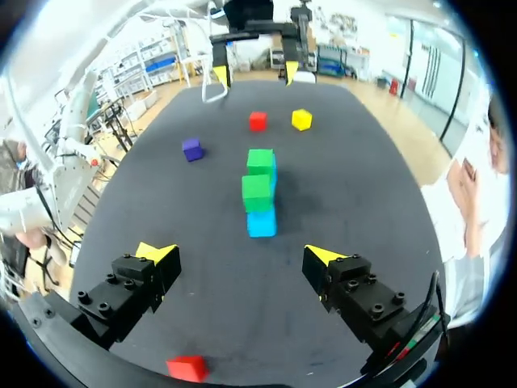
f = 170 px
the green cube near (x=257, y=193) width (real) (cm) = 3
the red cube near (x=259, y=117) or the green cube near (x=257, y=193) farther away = red cube
